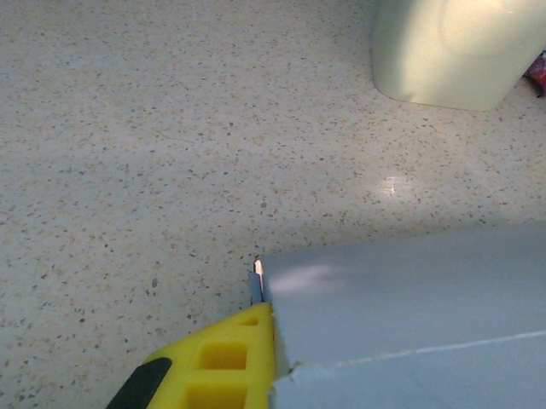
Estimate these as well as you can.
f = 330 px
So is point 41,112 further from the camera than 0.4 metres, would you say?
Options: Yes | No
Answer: No
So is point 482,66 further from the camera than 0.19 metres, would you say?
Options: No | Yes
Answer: Yes
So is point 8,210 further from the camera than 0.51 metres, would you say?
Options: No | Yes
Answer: No
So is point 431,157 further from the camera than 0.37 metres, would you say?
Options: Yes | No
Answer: No
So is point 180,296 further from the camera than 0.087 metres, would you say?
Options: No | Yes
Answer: Yes
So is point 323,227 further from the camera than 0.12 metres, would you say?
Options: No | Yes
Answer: Yes
